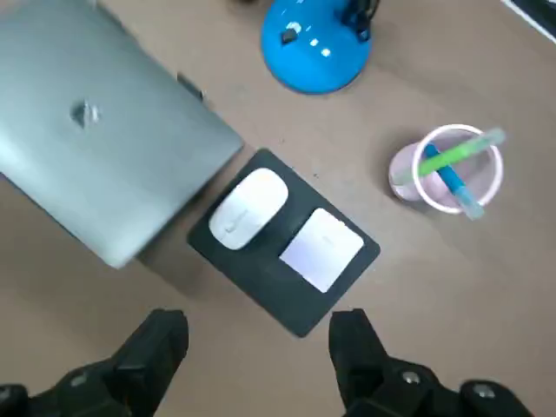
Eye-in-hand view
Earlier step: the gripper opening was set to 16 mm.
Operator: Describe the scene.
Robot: A closed grey laptop lies on a brownish table beside a dark mouse pad with a white mouse and a pale square item on it. A pale cup holding a green and a blue marker stands to the right, and a round blue base is at the top. The two black gripper fingers show at the bottom.
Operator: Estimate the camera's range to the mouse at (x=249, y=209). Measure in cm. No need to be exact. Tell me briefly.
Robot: Somewhere near 39 cm.
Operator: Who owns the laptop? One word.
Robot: Unknown
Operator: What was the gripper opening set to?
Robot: 16 mm
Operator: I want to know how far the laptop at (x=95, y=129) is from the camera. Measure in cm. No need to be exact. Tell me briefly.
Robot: About 36 cm from the camera.
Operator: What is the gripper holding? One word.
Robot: Nothing
